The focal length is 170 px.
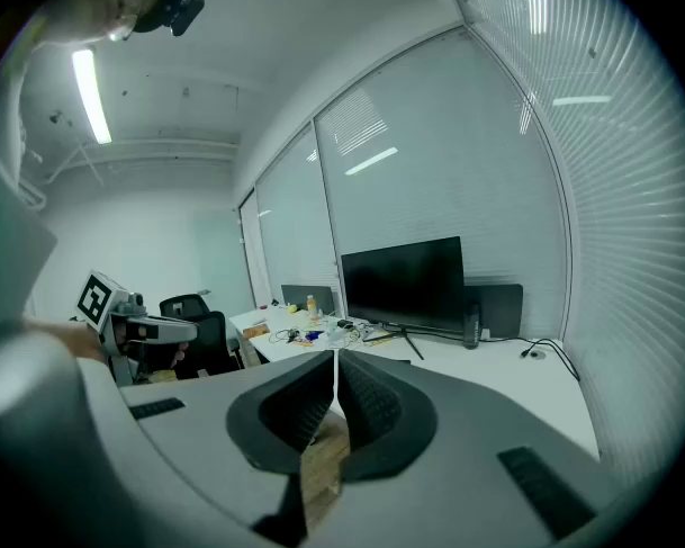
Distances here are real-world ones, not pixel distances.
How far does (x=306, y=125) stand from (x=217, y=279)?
2632mm

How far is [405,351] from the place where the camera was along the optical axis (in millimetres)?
695

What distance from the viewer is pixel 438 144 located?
621 mm

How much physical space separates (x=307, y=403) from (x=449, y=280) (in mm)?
632

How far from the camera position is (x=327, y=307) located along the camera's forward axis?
1.292 metres

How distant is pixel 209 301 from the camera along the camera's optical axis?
2.393 m

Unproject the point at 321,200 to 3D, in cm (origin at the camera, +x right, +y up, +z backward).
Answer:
(-15.7, 54.3, -119.9)

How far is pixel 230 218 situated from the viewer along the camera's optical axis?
266.2 cm

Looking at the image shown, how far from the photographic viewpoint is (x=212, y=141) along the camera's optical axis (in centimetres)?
203.3

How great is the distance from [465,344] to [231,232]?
341.4cm

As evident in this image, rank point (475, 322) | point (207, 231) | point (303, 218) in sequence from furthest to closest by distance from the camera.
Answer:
point (207, 231) > point (303, 218) > point (475, 322)

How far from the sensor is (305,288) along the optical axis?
1.467m

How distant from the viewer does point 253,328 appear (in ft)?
4.087

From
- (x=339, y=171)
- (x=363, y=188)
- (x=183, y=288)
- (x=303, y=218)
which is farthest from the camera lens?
(x=183, y=288)

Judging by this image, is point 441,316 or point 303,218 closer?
point 441,316

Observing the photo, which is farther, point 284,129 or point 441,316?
point 284,129

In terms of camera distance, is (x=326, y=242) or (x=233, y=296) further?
(x=233, y=296)

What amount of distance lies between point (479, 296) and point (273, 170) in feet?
6.946

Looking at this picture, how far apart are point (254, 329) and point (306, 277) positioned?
608 millimetres

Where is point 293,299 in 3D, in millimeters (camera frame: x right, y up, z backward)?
(-494, -260, -1657)

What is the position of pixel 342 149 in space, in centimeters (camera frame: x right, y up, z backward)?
(0.3, 83.9, -99.1)

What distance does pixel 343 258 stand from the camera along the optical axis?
0.944 metres

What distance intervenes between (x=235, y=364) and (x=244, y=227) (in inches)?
91.08
